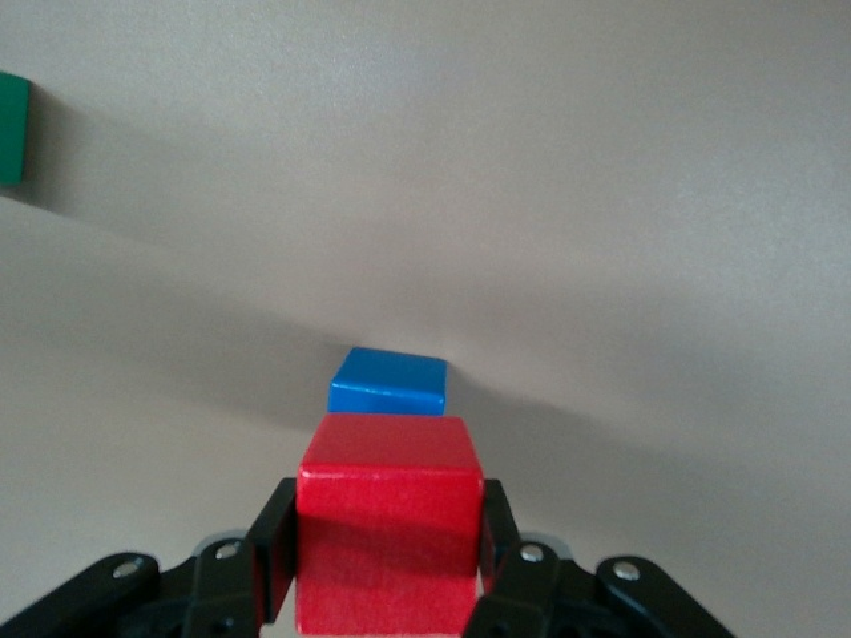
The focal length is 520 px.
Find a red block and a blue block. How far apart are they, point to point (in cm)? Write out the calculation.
Red block: at (388, 525), depth ≈ 13.6 cm
Blue block: at (387, 382), depth ≈ 22.6 cm
Difference across the image ≈ 2.9 cm
Depth difference = 22.6 - 13.6 = 9.0 cm
Total distance = √(difference across the image² + depth difference²) = √(2.9² + 9.0²) = 9.5 cm
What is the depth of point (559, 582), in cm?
10.6
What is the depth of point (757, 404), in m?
0.263
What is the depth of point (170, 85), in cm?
23.6
